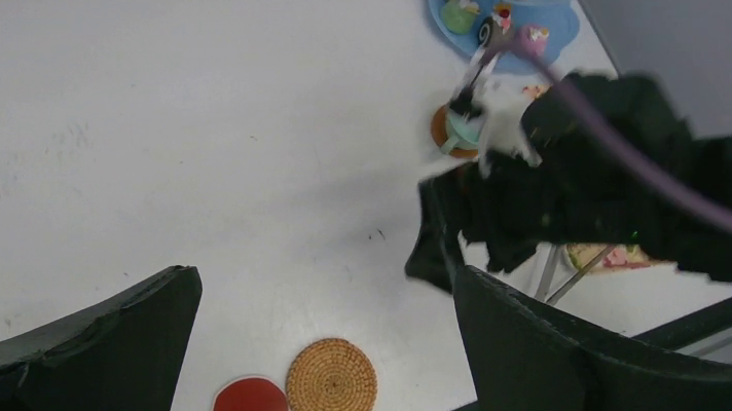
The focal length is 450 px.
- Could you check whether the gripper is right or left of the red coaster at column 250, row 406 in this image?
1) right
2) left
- 1) right
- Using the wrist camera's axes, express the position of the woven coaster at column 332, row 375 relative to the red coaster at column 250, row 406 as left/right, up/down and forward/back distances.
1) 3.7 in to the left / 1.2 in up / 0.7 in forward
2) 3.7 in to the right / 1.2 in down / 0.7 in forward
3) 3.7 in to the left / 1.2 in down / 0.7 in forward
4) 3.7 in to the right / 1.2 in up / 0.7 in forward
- 4) 3.7 in to the right / 1.2 in up / 0.7 in forward
